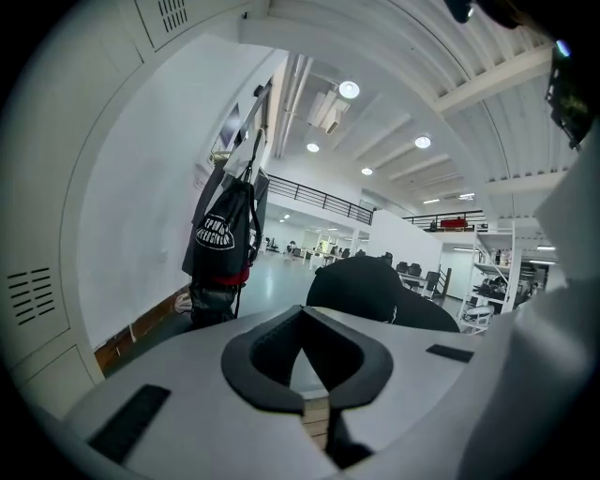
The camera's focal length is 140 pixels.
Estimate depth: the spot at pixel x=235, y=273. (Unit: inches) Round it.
24
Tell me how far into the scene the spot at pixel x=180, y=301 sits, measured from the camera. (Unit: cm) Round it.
90
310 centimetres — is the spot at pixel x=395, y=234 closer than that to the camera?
No
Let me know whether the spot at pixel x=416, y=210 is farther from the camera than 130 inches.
Yes
